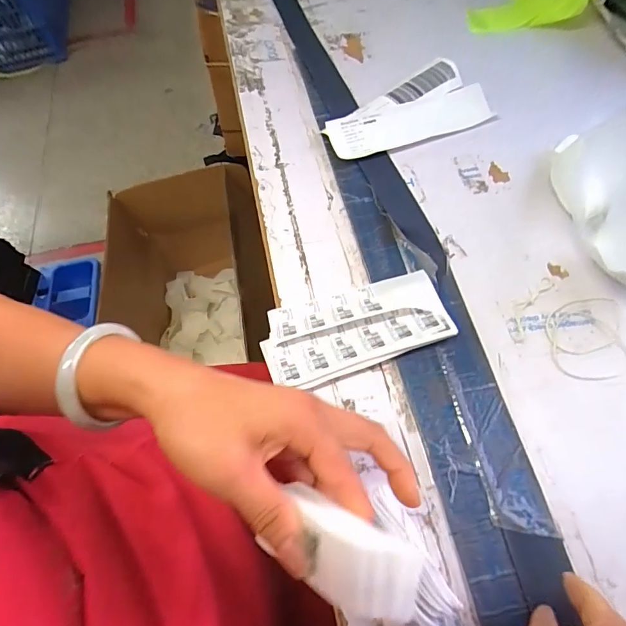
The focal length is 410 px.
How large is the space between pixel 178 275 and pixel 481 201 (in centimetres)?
100.8

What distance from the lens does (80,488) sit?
11.88 inches

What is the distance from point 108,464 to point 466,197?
0.422m

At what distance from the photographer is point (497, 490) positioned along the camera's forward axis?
30.5cm

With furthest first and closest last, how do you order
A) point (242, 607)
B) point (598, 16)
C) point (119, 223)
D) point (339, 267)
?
point (119, 223)
point (598, 16)
point (339, 267)
point (242, 607)

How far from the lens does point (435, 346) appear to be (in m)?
0.361

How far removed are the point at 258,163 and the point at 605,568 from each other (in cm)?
48.9

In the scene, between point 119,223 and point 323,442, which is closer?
point 323,442

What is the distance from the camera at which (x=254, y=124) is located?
0.530 meters

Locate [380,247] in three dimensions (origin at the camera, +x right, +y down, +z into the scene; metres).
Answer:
(0.068, -0.067, 0.417)

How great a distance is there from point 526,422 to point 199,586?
0.279 metres

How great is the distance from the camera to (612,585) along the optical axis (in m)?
0.276

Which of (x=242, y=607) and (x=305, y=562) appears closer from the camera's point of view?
(x=305, y=562)

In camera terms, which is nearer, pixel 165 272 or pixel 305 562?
pixel 305 562

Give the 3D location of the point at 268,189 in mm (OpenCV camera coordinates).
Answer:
(-51, -140, 468)

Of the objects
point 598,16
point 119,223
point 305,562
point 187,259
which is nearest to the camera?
point 305,562

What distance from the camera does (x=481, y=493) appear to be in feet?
1.002

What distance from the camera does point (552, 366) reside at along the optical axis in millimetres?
348

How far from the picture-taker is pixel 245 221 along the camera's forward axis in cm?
103.2

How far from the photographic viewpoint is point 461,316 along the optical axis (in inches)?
14.77

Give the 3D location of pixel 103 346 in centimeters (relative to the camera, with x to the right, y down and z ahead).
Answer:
(-13.2, 2.1, 26.1)

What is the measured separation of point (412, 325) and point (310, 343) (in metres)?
0.089

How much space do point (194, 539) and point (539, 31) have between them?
75.4 centimetres
